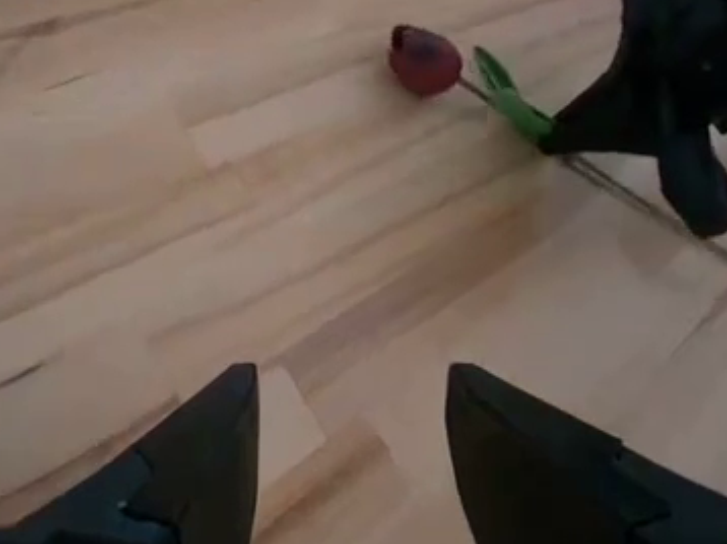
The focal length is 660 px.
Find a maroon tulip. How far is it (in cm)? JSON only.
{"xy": [425, 59], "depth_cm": 37.8}
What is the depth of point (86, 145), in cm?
29.4
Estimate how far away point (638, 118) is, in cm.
37.7
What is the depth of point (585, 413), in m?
0.385
